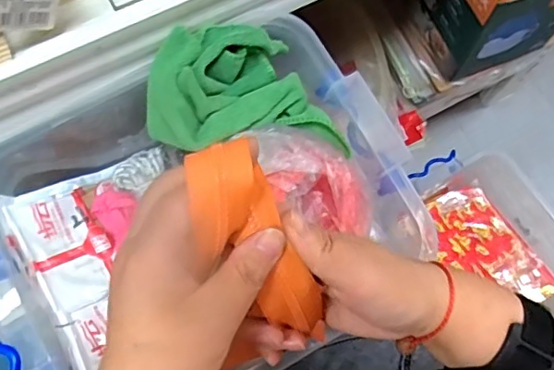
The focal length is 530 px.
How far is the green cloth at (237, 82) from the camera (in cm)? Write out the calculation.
Endpoints: (146, 128), (341, 133)
Physical size ≈ 15.1 cm
Size in the image = √((341 − 146)² + (133 − 128)²) = 195 px
Depth = focal length × physical size ÷ size in the image = 530 × 15.1 ÷ 195 = 41.0 cm
